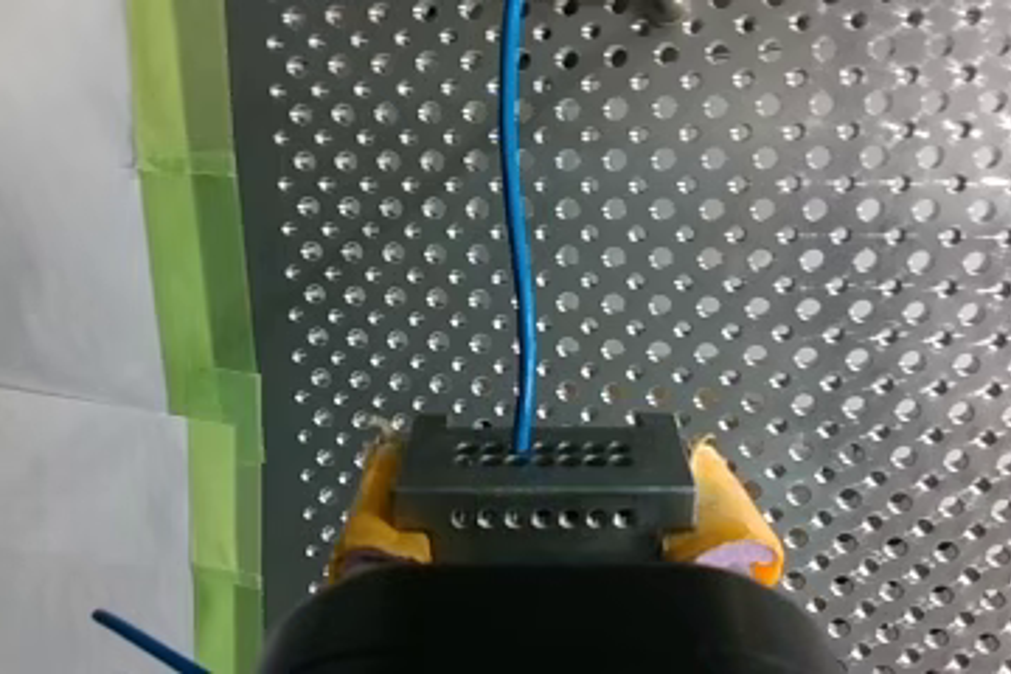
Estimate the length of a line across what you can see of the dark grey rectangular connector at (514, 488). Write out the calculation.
Real size ≈ 4.0 cm
Edge pixels: (394, 488), (692, 488)
Apparent size = 692 − 394 = 298 px
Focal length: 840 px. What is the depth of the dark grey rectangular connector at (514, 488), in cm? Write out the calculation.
Distance = focal length × real size ÷ apparent size = 840 × 4.0 ÷ 298 = 11.3 cm
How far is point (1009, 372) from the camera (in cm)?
33.5
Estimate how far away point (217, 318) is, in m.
0.409
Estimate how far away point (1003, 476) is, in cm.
34.4
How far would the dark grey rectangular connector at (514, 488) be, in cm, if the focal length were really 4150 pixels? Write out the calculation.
Distance = focal length × real size ÷ apparent size = 4150 × 4.0 ÷ 298 = 55.7 cm
